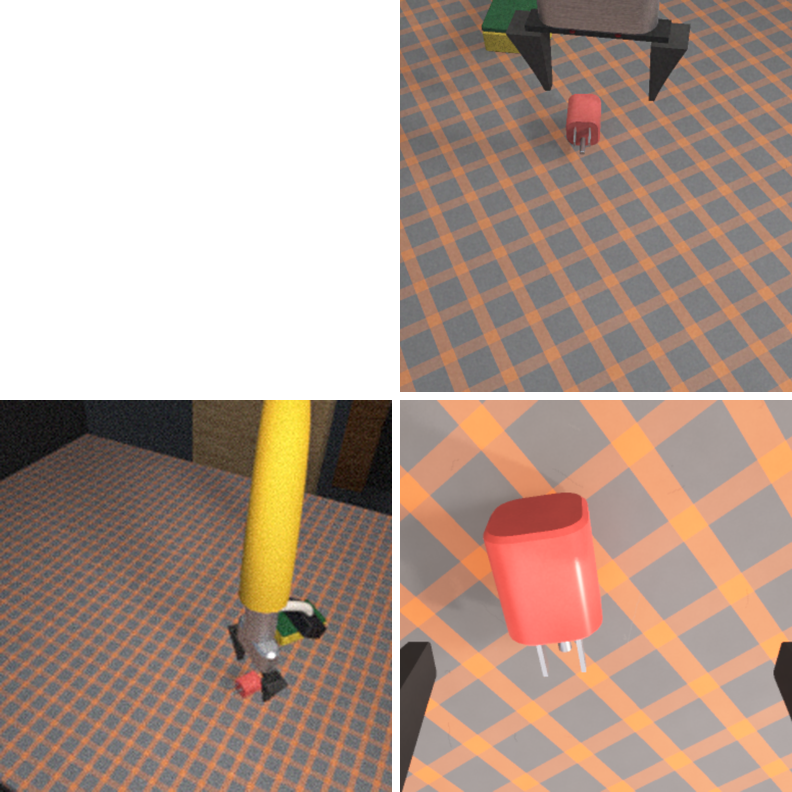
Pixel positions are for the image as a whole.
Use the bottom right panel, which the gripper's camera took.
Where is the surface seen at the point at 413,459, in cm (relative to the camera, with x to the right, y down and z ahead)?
(-5.5, -4.1, 14.2)

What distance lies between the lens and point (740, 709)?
0.201 meters

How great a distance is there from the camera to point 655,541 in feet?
0.524

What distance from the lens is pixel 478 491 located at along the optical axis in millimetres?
148

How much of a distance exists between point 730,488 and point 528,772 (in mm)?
151

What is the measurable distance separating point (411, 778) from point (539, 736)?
0.066m

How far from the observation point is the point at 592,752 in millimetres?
211

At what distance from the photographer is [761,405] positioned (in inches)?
5.46

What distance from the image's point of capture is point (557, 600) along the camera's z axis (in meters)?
0.132

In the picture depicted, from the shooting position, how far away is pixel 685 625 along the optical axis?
0.582ft

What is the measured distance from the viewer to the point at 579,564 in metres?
0.129

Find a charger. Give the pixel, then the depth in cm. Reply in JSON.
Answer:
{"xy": [545, 571], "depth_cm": 12.7}

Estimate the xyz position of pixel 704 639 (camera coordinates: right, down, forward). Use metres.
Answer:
(0.041, 0.016, 0.181)
